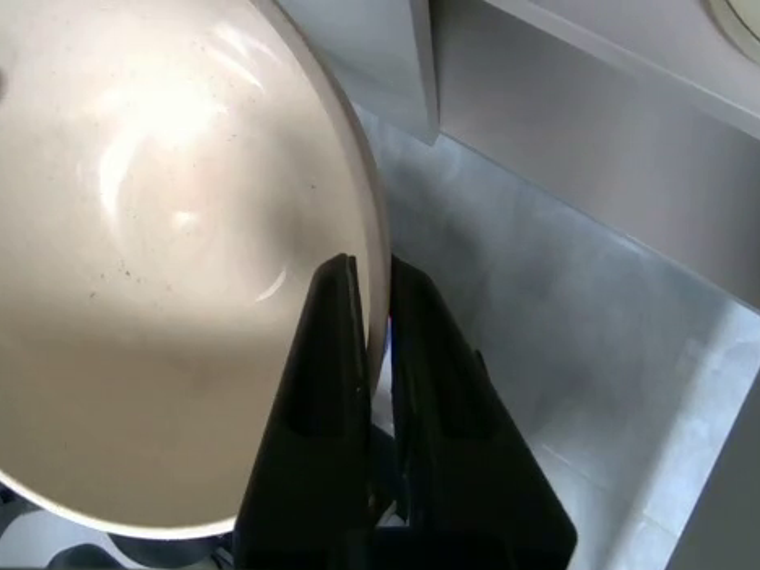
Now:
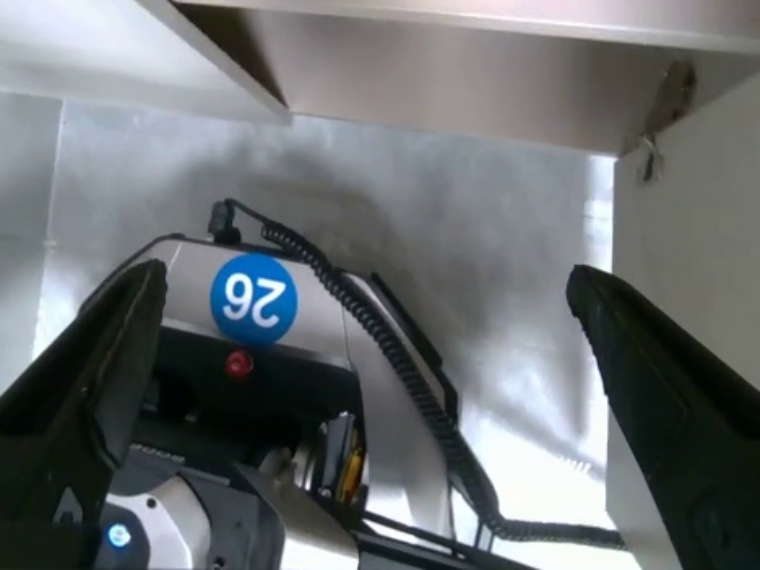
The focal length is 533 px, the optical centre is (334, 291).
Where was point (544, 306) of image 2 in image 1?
[615, 441]
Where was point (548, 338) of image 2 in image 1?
[602, 473]
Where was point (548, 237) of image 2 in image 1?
[648, 367]
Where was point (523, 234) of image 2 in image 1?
[624, 353]
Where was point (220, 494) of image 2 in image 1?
out of view
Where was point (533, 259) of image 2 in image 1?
[623, 383]
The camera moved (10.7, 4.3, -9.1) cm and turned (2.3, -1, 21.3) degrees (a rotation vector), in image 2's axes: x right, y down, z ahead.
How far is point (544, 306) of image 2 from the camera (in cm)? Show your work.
In image 1: (615, 441)
Lens distortion: small
Corrected for the turn = (615, 441) rotated by (-2.3, 1, -21.3) degrees = (669, 349)
Shift in x = 669 − 544 = 125 px
Pixels from centre = 669 − 334 = 335 px
Depth = (focal length × move right − pixels from centre × move ahead) / shift = (533 × 10.7 − 335 × (-9.1)) / 125 = (5703.1 − (-3048.5)) / 125 = 8751.6 / 125 = 70.0 cm
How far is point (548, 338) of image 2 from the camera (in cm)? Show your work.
In image 1: (602, 473)
Lens distortion: small
Corrected for the turn = (602, 473) rotated by (-2.3, 1, -21.3) degrees = (670, 384)
Shift in x = 670 − 548 = 122 px
Pixels from centre = 670 − 334 = 336 px
Depth = (focal length × move right − pixels from centre × move ahead) / shift = (533 × 10.7 − 336 × (-9.1)) / 122 = (5703.1 − (-3057.6)) / 122 = 8760.7 / 122 = 71.8 cm
